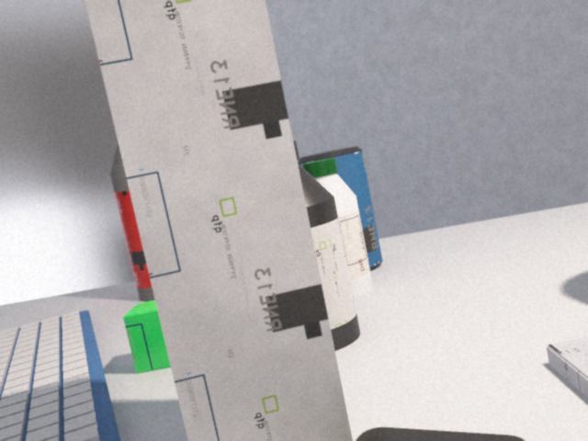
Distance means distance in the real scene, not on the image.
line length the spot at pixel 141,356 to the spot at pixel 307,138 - 4.42 m
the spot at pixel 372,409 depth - 0.31 m
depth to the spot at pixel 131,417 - 0.37 m
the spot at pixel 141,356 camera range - 0.44 m
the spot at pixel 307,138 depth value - 4.80 m
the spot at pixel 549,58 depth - 3.42 m
